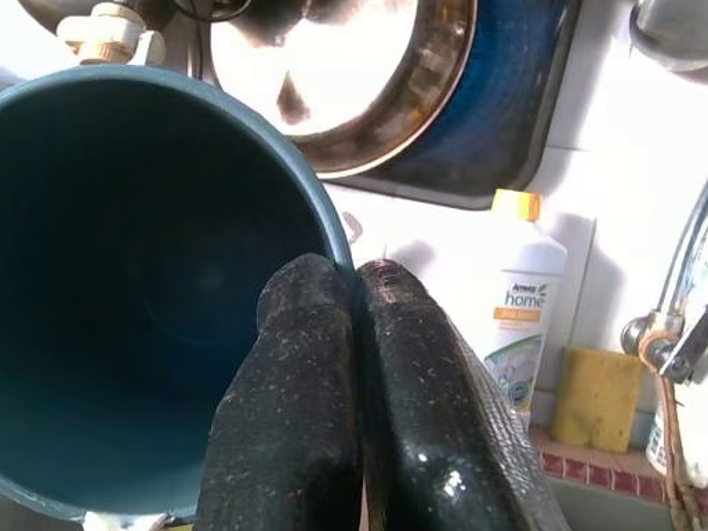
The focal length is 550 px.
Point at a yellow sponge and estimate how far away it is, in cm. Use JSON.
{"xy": [602, 381], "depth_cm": 51.0}
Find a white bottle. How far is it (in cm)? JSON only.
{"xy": [525, 261], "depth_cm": 46.1}
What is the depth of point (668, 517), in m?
0.455
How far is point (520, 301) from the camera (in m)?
0.467
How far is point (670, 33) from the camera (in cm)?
44.9
